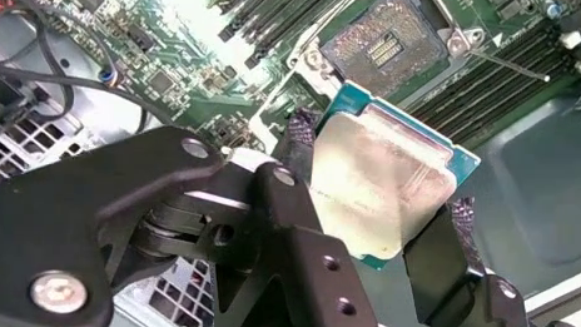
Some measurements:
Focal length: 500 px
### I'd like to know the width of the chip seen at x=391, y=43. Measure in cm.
5.7

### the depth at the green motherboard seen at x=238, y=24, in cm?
28.2

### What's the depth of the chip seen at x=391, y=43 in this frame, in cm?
29.3

